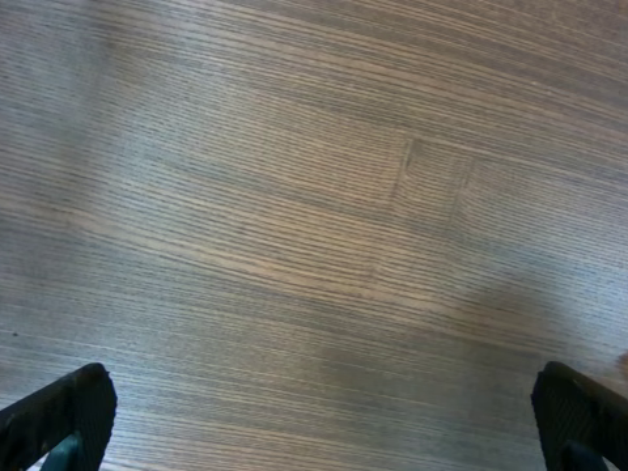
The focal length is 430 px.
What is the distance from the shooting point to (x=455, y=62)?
23.2 centimetres

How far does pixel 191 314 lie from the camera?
0.777 feet

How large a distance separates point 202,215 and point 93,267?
0.212 ft

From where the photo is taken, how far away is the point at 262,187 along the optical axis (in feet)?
0.761

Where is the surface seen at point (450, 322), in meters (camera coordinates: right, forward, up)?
(0.081, 0.248, -0.051)

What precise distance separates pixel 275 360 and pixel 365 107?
0.150m

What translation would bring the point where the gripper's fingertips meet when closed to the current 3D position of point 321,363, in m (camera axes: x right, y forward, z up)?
(0.002, 0.150, -0.040)

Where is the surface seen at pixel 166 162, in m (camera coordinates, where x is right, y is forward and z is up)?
(-0.078, 0.227, 0.038)

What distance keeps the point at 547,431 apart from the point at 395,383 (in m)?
0.168

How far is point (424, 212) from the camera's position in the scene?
9.44 inches

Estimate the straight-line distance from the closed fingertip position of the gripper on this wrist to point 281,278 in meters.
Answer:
0.145

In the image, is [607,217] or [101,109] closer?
[101,109]

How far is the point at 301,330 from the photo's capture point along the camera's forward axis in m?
0.242

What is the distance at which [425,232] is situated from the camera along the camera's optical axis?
24.1cm

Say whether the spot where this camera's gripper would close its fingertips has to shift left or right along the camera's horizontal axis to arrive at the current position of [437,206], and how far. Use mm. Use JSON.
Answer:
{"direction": "right", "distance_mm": 68}

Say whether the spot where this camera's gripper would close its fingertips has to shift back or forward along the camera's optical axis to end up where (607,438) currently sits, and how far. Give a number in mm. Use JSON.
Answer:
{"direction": "back", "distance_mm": 25}

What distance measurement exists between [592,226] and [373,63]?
0.162 meters

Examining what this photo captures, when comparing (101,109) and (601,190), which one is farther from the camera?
(601,190)

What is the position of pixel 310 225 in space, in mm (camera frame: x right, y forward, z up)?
(-2, 236, 5)

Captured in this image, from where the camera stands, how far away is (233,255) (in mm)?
235

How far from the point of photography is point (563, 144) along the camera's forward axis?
24.1cm

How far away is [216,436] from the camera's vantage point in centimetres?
24.6

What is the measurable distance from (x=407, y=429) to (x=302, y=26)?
238mm

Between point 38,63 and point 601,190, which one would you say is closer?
point 38,63
